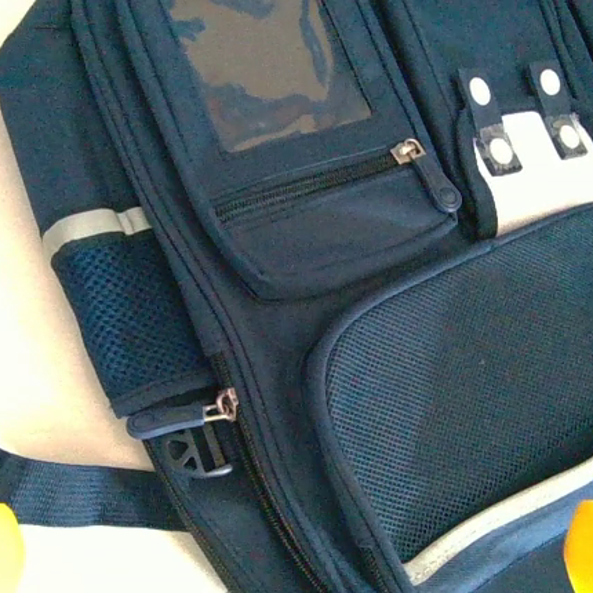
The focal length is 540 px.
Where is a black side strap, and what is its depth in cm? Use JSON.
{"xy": [64, 490], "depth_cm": 22.2}
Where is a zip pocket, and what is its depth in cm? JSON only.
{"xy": [317, 195], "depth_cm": 23.6}
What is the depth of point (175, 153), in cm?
21.5
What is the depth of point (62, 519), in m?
0.223
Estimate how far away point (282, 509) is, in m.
0.206
